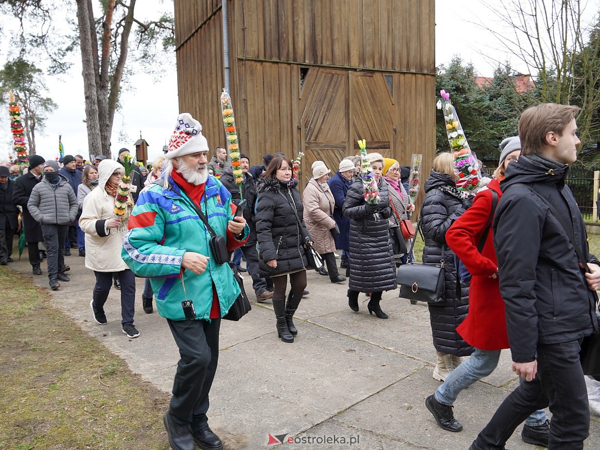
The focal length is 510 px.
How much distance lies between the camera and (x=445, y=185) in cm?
408

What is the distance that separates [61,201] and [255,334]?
4.67 m

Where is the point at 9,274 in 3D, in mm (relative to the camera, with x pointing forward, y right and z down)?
(9506, -5379, 911)

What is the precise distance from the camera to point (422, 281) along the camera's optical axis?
12.2ft

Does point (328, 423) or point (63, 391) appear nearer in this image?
point (328, 423)

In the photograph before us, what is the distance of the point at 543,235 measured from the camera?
91.5 inches

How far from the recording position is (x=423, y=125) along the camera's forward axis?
1522 centimetres

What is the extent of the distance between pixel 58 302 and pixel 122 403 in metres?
3.89

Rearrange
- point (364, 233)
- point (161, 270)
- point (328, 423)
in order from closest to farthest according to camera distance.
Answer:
point (161, 270) < point (328, 423) < point (364, 233)

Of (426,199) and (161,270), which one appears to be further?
(426,199)

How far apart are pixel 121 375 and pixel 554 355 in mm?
3551

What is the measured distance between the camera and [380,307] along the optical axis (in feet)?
20.8

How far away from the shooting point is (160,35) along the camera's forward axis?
2441 cm

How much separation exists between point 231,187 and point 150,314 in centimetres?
262

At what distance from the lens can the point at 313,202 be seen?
787 cm

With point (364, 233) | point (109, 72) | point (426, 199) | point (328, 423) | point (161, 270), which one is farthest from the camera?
point (109, 72)

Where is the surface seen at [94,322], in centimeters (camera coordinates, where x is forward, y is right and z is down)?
(620, -249, 118)

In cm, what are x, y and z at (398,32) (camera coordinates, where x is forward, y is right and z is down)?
(1429, 281, -546)

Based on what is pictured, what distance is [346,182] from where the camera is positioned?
8499 millimetres

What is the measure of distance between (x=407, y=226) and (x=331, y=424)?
402 centimetres

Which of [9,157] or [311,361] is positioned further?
[9,157]

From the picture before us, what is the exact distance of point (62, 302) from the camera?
283 inches

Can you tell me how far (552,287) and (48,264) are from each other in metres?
7.82
